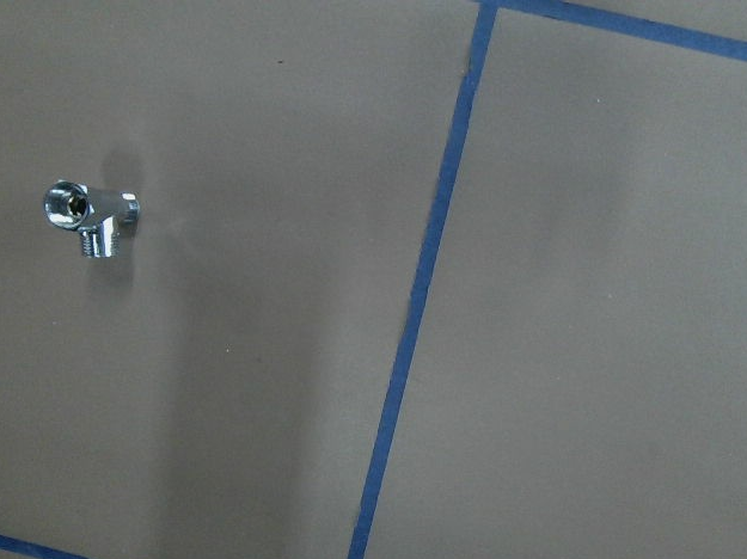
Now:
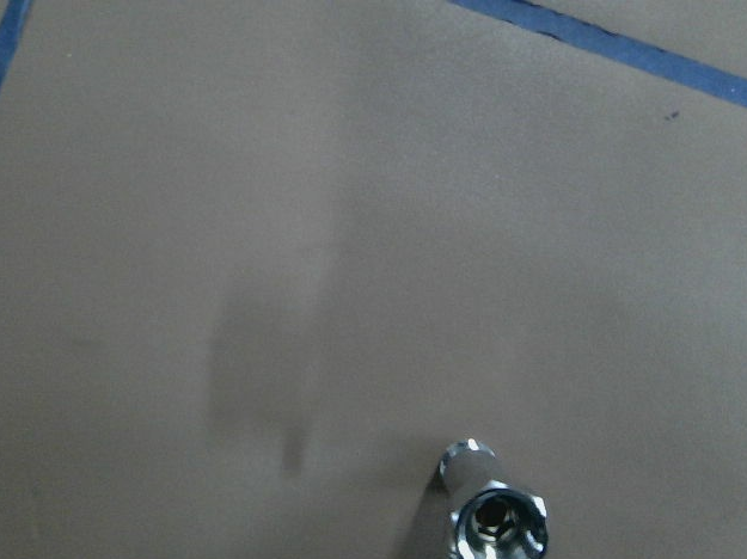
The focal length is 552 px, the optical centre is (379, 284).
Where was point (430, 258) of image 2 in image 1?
[81, 83]
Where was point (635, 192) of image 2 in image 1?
[197, 22]
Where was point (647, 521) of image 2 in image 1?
[232, 227]
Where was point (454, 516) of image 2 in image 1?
[44, 201]
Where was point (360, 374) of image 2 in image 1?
[52, 161]
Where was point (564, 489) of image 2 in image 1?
[181, 214]
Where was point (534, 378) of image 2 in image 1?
[153, 149]
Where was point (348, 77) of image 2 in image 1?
out of view
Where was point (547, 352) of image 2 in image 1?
[159, 132]
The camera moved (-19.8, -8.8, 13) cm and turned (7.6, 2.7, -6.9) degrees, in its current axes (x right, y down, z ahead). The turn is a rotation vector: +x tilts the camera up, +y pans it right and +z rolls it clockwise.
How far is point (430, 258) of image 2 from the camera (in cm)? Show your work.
Same point in image 1: (81, 83)
Lens distortion: small
With the camera's turn undone = (81, 83) rotated by (-7.6, -2.7, 6.9) degrees = (82, 124)
Shift in x = 82 - 430 = -348 px
Pixels from centre = 82 - 379 = -297 px
Depth = (focal length * move right - pixels from centre * move ahead) / shift = (552 * (-19.8) - (-297) * 13) / (-348) = (-10929.6 - (-3861)) / (-348) = -7068.6 / (-348) = 20.3 cm
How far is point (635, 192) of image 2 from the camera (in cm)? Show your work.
Same point in image 1: (197, 22)
Lens distortion: small
With the camera's turn undone = (197, 22) rotated by (-7.6, -2.7, 6.9) degrees = (206, 83)
Shift in x = 206 - 635 = -429 px
Pixels from centre = 206 - 379 = -173 px
Depth = (focal length * move right - pixels from centre * move ahead) / shift = (552 * (-19.8) - (-173) * 13) / (-429) = (-10929.6 - (-2249)) / (-429) = -8680.6 / (-429) = 20.2 cm
